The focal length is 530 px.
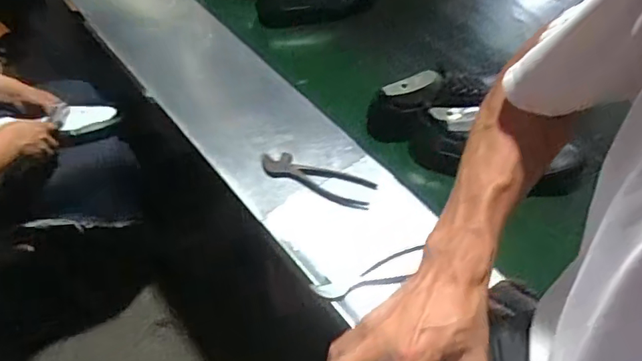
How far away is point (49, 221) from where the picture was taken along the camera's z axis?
3.712ft

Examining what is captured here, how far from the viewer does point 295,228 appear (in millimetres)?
835

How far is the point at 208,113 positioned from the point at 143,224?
1.246 ft

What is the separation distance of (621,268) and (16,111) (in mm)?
1217

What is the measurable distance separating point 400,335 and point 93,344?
1294 millimetres

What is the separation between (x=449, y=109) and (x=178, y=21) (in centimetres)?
68.9

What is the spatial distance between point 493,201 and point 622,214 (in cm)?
10.4

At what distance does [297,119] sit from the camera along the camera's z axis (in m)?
0.970

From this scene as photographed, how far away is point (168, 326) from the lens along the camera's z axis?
151.4 cm

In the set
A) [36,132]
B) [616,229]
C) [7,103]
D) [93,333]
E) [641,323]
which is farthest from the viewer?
[93,333]

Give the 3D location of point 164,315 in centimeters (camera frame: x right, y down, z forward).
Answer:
(-44.5, 38.6, 151.1)

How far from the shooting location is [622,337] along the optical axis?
1.136ft

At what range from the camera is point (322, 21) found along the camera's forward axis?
50.17 inches

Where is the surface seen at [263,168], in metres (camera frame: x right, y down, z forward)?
(-0.096, -0.020, 0.888)

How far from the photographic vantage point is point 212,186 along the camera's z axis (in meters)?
1.343

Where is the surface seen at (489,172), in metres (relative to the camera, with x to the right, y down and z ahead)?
(0.145, -0.007, 0.459)

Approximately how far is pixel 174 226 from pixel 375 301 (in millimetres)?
709

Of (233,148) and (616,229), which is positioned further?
(233,148)

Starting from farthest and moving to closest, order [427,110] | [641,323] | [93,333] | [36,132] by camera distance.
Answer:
[93,333] → [36,132] → [427,110] → [641,323]

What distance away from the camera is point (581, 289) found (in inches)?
15.78

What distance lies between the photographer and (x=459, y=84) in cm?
94.1

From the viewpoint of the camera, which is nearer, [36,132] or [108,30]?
[36,132]

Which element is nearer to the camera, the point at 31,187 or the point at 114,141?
the point at 31,187
